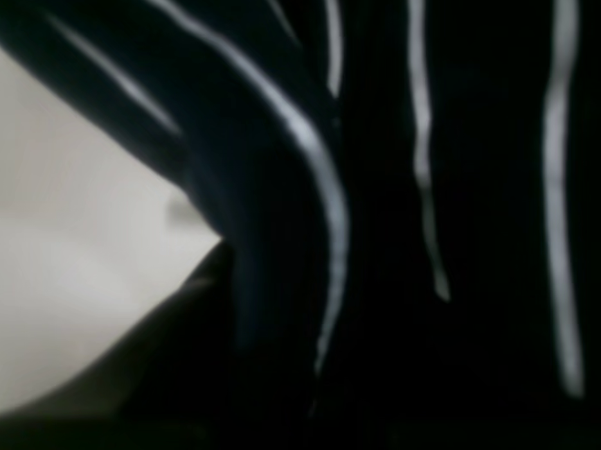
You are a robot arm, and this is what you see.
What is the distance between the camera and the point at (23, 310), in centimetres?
About 13.0 cm from the camera.

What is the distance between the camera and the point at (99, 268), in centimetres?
About 12.0 cm from the camera.

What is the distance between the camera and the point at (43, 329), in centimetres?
About 13.2 cm from the camera.

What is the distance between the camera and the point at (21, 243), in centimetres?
About 11.9 cm from the camera.

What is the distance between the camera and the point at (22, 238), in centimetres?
About 11.8 cm from the camera.

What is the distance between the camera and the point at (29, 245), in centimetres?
About 11.9 cm from the camera.

